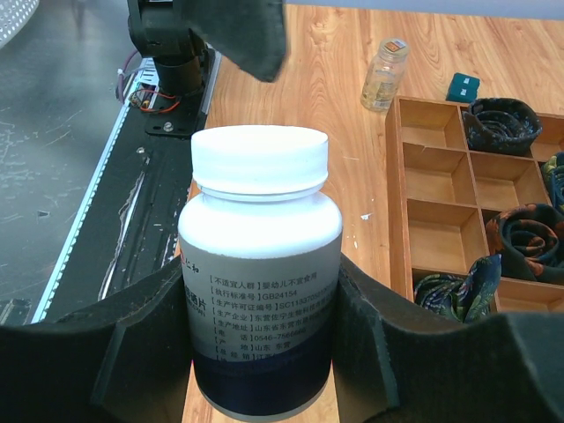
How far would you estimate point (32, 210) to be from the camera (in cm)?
41.5

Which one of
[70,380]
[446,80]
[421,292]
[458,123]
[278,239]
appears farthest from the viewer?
[446,80]

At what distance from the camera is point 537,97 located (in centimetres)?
55.4

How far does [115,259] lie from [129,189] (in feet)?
0.31

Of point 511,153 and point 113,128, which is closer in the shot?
point 511,153

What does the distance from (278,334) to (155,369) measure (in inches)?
1.29

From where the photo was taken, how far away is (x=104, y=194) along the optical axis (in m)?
0.43

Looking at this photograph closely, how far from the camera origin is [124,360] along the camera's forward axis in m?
0.07

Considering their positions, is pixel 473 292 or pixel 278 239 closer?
pixel 278 239

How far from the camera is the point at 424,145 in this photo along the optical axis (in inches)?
16.88

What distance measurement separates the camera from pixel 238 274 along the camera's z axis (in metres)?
0.09

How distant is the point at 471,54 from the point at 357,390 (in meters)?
0.70

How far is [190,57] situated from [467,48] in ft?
1.63

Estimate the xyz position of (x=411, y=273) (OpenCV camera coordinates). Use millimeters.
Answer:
(133, 65, 344)

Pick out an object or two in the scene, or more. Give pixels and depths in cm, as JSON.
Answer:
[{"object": "bottle", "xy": [261, 265], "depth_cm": 8.5}]

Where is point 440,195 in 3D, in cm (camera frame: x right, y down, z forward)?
(20.9, -1.8, 44.5)

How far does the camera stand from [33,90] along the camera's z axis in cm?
52.1

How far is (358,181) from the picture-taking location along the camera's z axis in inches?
17.99
